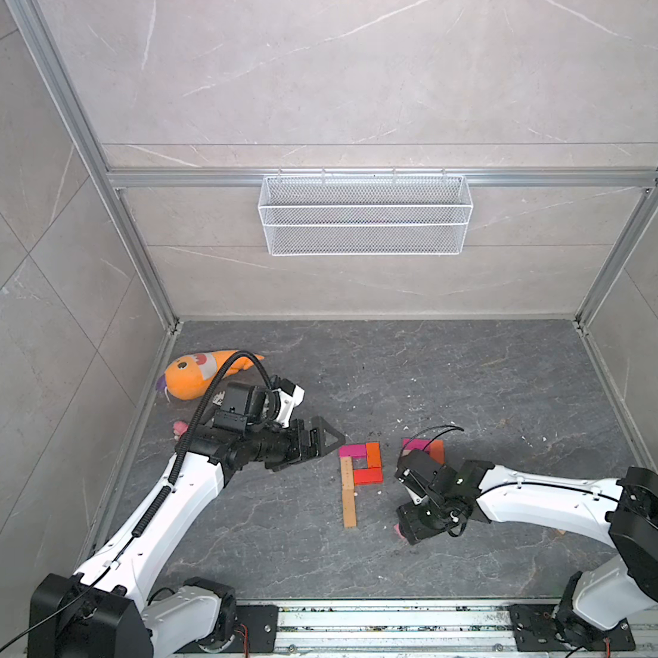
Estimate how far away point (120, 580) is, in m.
0.417
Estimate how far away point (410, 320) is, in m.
1.228
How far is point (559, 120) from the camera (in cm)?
86.5
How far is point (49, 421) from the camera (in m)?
0.795
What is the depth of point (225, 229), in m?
1.045
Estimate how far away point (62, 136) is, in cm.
83.7
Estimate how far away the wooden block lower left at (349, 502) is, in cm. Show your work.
True size ~ 10.1 cm
Endpoints: (349, 476), (349, 528)
Apparent size = 528 - 476 = 52 px
Focal length ~ 430 px
Distance from the camera = focal length * true size / apparent size = 430 * 10.1 / 52 = 83.5 cm
